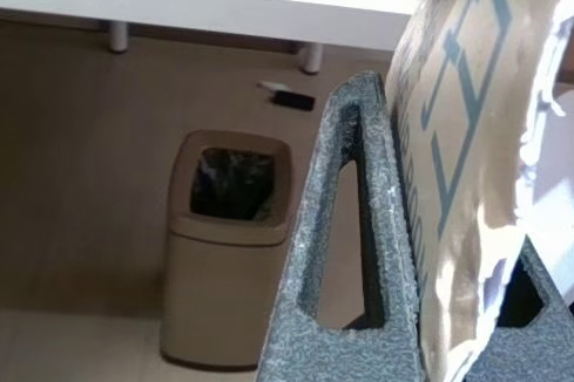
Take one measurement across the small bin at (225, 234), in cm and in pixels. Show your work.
Real size ≈ 34.8 cm
Endpoints: (207, 368), (240, 134)
Apparent size = √((240 - 207)² + (368 - 134)²) = 236 px
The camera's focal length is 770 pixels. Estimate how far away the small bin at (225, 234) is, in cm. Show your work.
Distance from the camera = focal length · real size / apparent size = 770 · 34.8 / 236 = 113.5 cm
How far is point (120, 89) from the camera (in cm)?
164.8
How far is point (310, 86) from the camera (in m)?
1.791
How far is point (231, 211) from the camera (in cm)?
114.7
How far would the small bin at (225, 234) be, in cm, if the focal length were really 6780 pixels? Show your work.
Distance from the camera = focal length · real size / apparent size = 6780 · 34.8 / 236 = 999.8 cm
